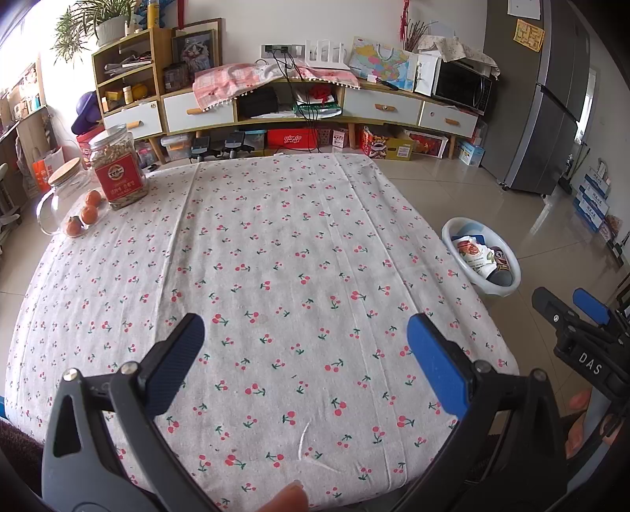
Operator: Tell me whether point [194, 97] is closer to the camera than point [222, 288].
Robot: no
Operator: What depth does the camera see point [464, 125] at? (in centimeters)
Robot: approx. 118.0 centimetres
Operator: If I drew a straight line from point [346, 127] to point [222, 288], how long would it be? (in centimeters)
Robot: approx. 127.9 centimetres
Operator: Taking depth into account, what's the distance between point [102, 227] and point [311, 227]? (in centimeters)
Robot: approx. 38.9 centimetres
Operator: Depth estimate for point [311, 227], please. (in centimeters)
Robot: approx. 35.3 centimetres
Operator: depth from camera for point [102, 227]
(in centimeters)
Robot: approx. 33.5 centimetres
